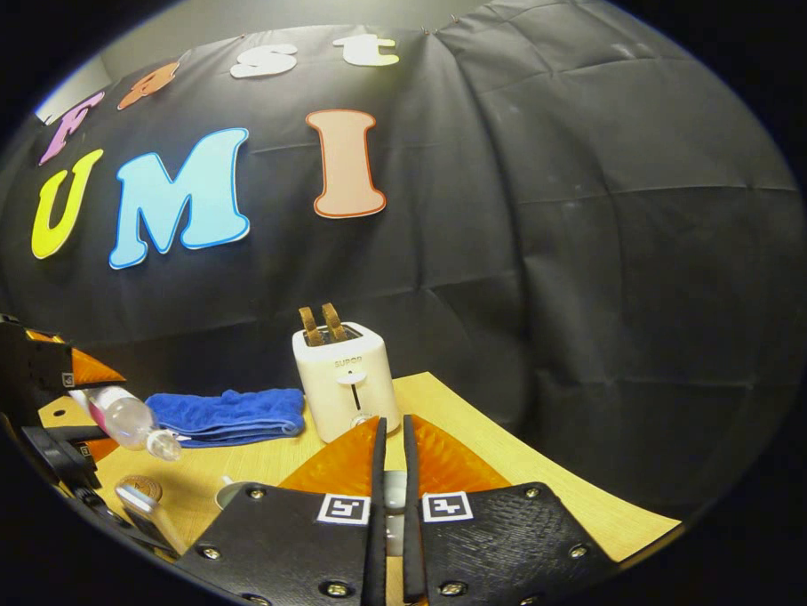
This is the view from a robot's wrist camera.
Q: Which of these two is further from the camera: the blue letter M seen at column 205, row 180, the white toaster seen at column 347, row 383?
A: blue letter M
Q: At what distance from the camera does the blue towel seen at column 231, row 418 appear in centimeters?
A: 37.6
